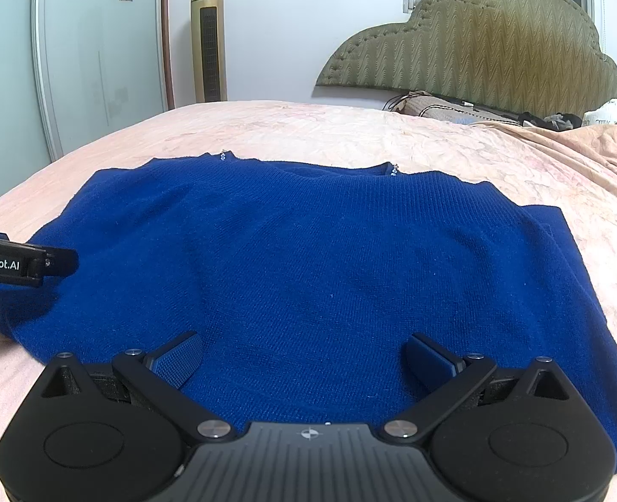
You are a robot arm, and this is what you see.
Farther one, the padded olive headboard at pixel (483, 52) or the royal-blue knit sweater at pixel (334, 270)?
The padded olive headboard.
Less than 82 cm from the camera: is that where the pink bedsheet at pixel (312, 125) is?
Yes.
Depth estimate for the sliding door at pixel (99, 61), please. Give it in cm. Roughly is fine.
About 81 cm.
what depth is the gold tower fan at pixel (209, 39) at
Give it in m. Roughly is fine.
About 1.00 m.
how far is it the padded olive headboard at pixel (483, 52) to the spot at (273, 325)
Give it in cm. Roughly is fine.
About 155 cm.
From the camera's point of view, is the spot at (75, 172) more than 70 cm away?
No.
